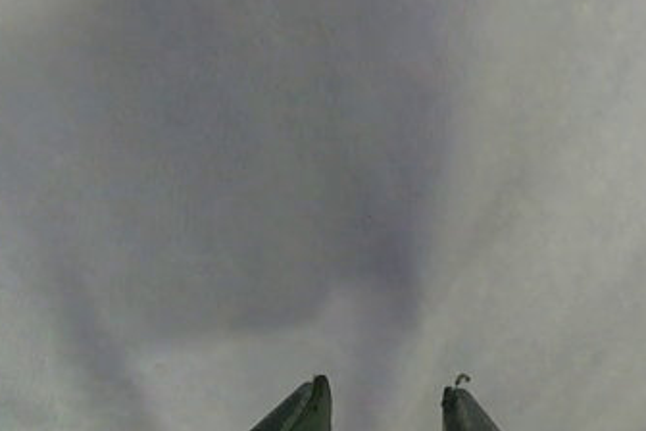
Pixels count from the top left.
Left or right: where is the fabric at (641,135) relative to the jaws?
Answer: right
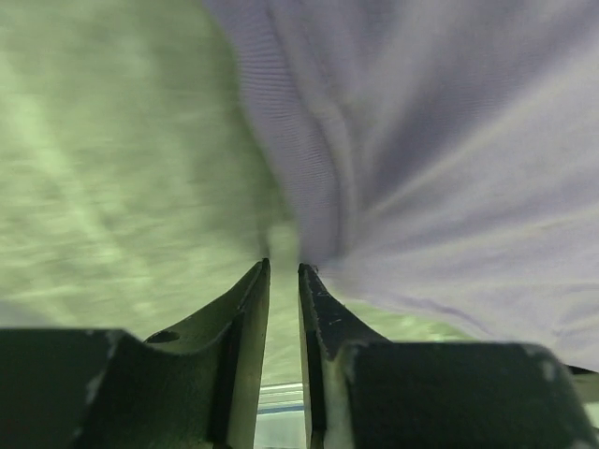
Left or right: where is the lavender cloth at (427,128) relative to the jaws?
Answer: right
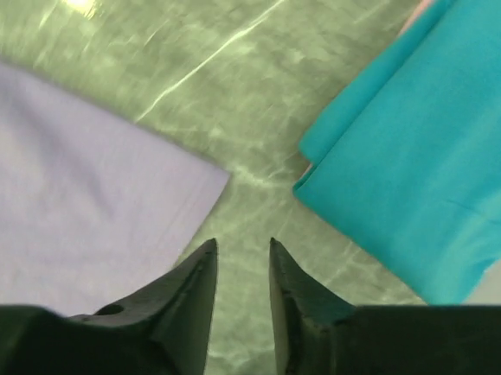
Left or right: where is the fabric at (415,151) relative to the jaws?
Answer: right
